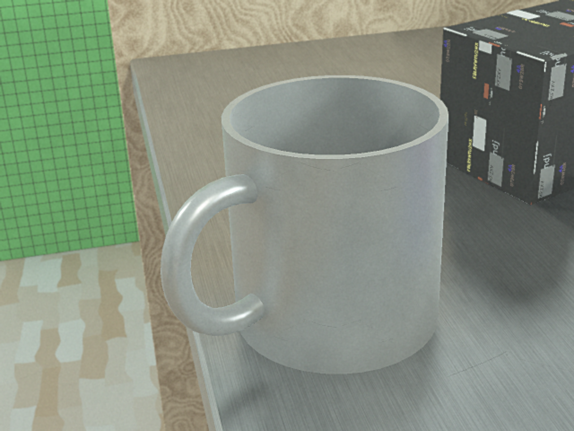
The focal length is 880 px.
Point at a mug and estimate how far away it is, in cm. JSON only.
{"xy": [324, 224], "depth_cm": 29.1}
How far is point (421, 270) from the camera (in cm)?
31.4
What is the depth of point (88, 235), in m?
1.82
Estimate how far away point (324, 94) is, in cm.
35.1
